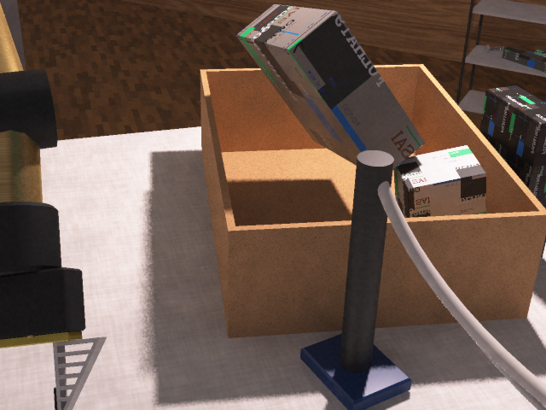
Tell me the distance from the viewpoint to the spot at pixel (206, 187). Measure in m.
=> 1.028
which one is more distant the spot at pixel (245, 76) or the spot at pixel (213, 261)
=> spot at pixel (245, 76)
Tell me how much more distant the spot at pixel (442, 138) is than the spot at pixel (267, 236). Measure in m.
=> 0.291
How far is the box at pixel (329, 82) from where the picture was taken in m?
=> 0.781
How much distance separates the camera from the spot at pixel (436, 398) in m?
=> 0.713
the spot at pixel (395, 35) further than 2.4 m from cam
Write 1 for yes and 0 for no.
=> 1
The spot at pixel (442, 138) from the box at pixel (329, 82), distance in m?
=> 0.286
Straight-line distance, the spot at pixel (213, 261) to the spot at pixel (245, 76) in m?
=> 0.291
